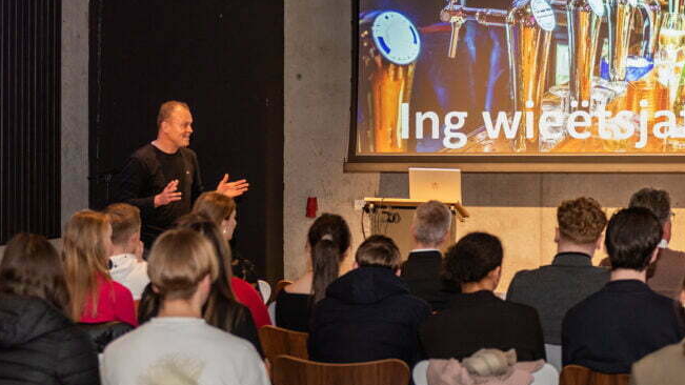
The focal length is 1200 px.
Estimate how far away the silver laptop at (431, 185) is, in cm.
789.1
